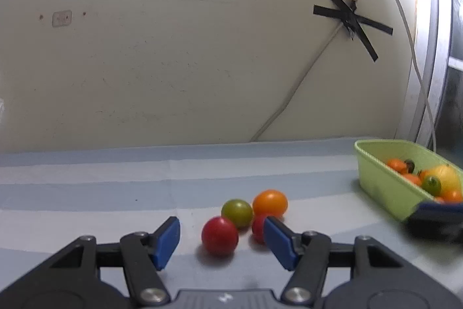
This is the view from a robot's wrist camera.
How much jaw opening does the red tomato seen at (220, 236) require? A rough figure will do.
3 centimeters.
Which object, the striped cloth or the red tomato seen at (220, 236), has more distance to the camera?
The striped cloth.
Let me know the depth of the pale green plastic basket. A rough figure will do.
22 centimeters.
